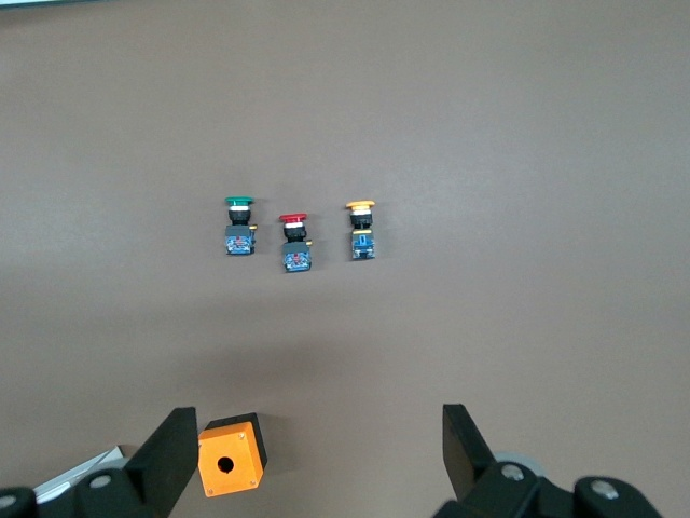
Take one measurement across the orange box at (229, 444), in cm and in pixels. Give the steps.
True size ≈ 9.7 cm
Edge pixels: (224, 418), (238, 490)
Apparent size = √((238 − 224)² + (490 − 418)²) = 73 px
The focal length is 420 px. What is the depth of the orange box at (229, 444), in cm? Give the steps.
Distance = focal length × true size / apparent size = 420 × 9.7 / 73 = 55.8 cm
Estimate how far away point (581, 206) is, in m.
0.584
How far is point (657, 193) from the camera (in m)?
0.581
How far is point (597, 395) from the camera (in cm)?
59.8
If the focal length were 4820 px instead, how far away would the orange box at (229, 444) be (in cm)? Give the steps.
Distance = focal length × true size / apparent size = 4820 × 9.7 / 73 = 640.5 cm
